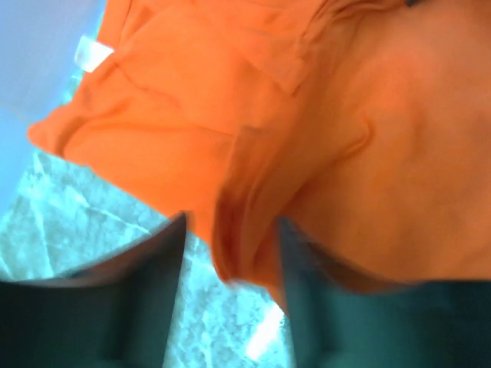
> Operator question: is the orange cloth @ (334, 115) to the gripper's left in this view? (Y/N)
N
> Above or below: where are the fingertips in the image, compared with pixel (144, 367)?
above
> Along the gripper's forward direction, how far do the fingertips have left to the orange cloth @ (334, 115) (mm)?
62 millimeters
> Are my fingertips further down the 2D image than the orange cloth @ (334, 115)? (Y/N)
Y
